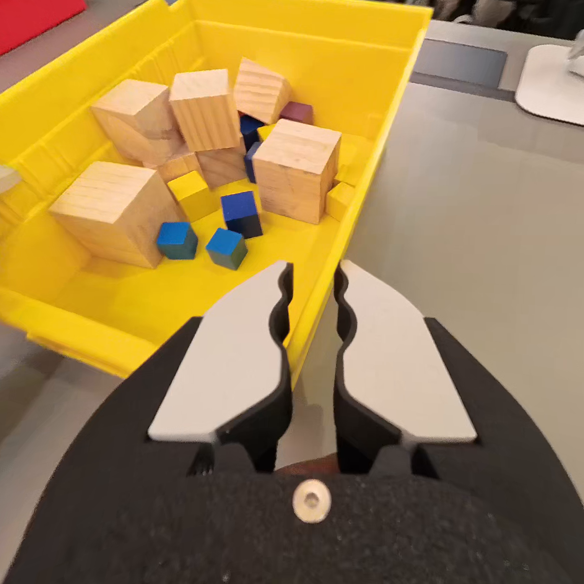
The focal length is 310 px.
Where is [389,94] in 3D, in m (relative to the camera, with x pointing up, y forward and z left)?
(0.172, 0.260, -0.087)

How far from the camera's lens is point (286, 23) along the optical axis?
254 millimetres

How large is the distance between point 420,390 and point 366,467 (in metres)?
0.118

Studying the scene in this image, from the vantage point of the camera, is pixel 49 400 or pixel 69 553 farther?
pixel 49 400

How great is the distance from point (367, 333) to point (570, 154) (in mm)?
338

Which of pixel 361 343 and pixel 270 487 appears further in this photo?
pixel 361 343

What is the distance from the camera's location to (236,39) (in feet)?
0.913

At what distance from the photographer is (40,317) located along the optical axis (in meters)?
0.171

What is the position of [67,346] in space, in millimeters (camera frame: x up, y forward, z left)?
(-27, 164, 110)

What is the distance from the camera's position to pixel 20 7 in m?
0.501

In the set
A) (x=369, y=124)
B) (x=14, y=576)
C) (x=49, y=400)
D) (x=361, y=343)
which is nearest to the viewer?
(x=14, y=576)

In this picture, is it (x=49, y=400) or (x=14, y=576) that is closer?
(x=14, y=576)

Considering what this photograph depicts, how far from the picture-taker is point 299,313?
0.693 ft

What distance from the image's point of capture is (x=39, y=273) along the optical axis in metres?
0.223

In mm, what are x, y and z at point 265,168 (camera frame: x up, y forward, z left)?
(88, 221, 17)

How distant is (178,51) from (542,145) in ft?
1.147

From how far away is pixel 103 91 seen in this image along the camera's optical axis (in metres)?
0.228

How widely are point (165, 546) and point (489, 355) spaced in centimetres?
20.2

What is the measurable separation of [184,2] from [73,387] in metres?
0.316

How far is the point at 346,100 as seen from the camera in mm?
279

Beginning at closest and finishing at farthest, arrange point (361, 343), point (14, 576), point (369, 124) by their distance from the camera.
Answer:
point (14, 576) < point (361, 343) < point (369, 124)

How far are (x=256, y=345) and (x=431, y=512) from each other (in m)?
0.053

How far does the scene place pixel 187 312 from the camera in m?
0.220
